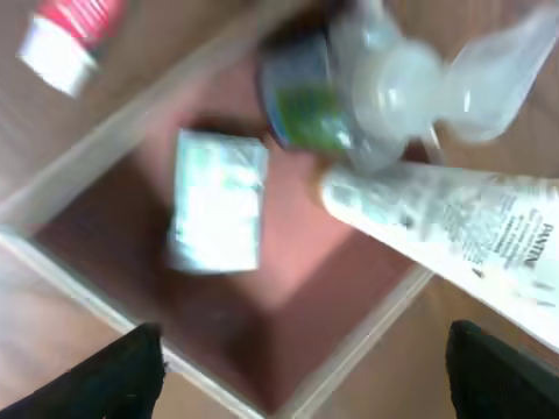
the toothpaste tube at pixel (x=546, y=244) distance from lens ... 15 cm.
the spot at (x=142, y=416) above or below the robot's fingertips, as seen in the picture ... Below.
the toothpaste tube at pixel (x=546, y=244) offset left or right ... Right by 10 cm.
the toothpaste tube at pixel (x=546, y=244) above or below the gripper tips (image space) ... Above.
